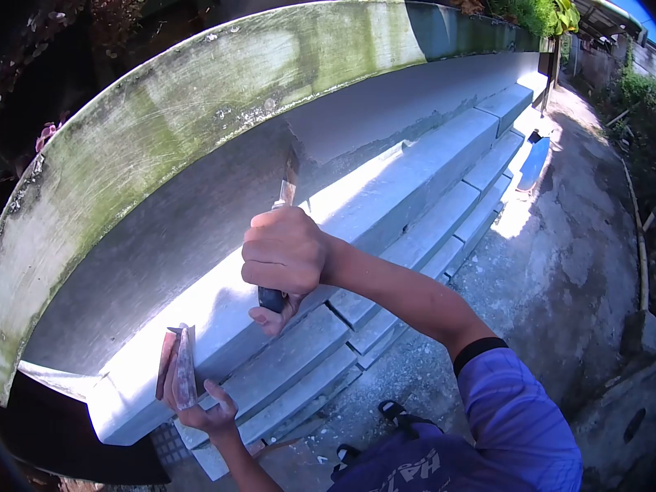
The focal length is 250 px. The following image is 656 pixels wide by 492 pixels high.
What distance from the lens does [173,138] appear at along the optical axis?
0.400ft

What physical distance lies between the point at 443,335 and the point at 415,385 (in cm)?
125.6

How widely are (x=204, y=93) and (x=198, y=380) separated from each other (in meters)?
0.30

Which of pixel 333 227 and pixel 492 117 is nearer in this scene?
pixel 333 227

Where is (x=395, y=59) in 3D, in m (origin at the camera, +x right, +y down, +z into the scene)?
(0.063, -0.181, 0.188)

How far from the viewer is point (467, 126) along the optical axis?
1.584 ft

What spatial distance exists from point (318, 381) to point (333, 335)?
28.5 cm

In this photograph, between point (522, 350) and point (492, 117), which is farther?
point (522, 350)

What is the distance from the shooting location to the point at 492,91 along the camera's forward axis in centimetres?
59.2

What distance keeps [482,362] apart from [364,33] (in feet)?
1.15

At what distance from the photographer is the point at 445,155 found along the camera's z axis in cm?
41.9

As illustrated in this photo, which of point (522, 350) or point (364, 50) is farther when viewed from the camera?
point (522, 350)

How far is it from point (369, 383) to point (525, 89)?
1715 millimetres

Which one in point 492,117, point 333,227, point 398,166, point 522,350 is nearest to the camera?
point 333,227

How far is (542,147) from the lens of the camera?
1443 mm

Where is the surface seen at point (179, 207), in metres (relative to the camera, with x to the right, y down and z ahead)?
(-0.163, -0.042, 0.239)

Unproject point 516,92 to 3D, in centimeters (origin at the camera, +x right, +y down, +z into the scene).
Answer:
(70.5, -58.8, 61.9)

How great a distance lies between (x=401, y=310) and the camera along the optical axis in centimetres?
29.2

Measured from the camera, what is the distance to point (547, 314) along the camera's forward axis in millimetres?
1231

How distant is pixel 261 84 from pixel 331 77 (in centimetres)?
6.1

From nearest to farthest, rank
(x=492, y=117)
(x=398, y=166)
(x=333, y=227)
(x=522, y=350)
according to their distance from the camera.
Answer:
(x=333, y=227) < (x=398, y=166) < (x=492, y=117) < (x=522, y=350)

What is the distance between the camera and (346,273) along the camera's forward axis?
27.1cm

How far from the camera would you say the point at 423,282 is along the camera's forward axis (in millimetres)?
290
